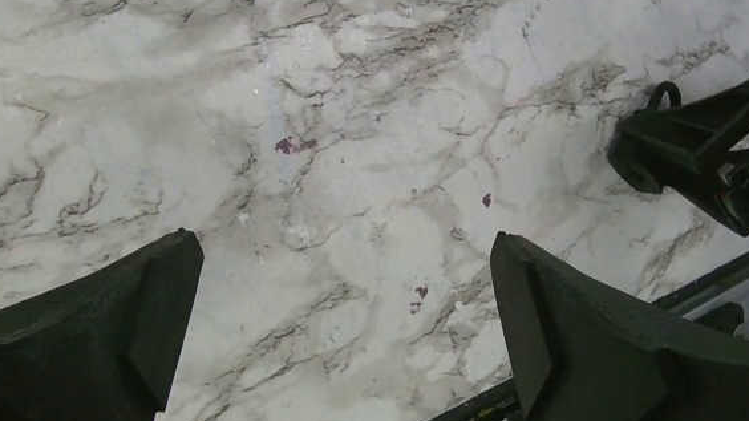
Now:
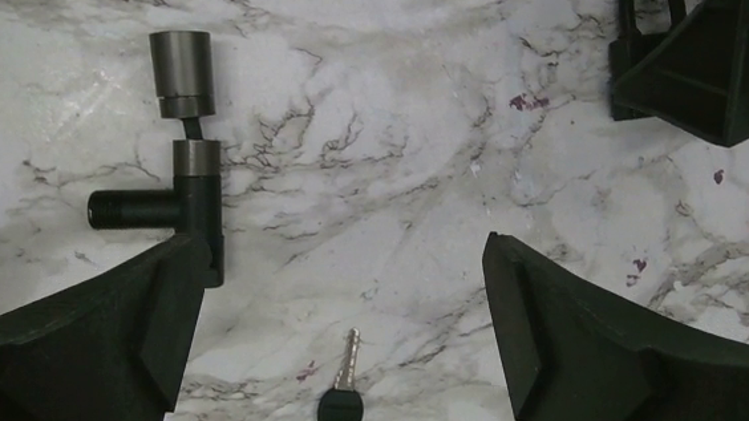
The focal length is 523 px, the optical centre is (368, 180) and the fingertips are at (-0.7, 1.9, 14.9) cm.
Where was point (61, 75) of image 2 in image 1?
out of view
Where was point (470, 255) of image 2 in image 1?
[246, 307]
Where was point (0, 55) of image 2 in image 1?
out of view
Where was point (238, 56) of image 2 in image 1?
out of view
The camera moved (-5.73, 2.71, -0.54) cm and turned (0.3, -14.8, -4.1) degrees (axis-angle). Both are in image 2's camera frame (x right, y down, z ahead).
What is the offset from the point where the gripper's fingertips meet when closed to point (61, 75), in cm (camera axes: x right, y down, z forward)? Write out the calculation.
In image 1: out of view, so can't triangulate
Depth ~ 26.0 cm
Right of the camera ~ -15.5 cm
Down from the camera ~ -5.3 cm
From the fingertips = (right, down, depth) - fingertips = (-15.5, -5.3, 26.0) - (-0.7, 1.9, 14.9) = (-14.8, -7.2, 11.1) cm
Is that point where the fingertips would close? no
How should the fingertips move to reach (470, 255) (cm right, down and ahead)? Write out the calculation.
In image 1: (246, 307)
Lens distortion: small
Without the rotation = (246, 307) rotated by (-0.3, 14.8, 4.1) degrees = (374, 302)
Shift in x = 374 - 470 = -96 px
Pixels from centre = 374 - 368 = 6 px
Depth = (focal length * move right - pixels from centre * move ahead) / shift = (523 * (-5.73) - 6 * (-0.54)) / (-96) = (-2996.79 - (-3.24)) / (-96) = -2993.55 / (-96) = 31.2 cm
Right of the camera = (x - centre x) * depth / focal length = (470 - 368) * 31.2 / 523 = 6.1 cm
Down from the camera = (y - centre y) * depth / focal length = (255 - 180) * 31.2 / 523 = 4.5 cm
From the fingertips = (right, down, depth) - fingertips = (6.1, 4.5, 31.2) - (-0.7, 1.9, 14.9) = (6.8, 2.6, 16.3) cm
Is that point where the fingertips would close? no
